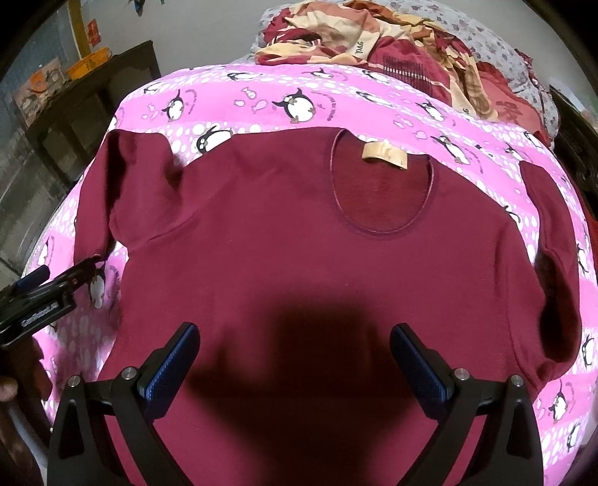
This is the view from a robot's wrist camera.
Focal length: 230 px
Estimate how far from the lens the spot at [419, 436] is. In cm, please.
It's roughly 11.0cm from the lens.

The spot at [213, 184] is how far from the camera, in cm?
Maybe 22.3cm.

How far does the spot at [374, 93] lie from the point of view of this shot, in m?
Depth: 0.270m.

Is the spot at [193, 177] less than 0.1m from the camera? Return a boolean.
false

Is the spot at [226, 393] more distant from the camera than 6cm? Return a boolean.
true

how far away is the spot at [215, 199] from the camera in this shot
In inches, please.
Its depth is about 8.4in.

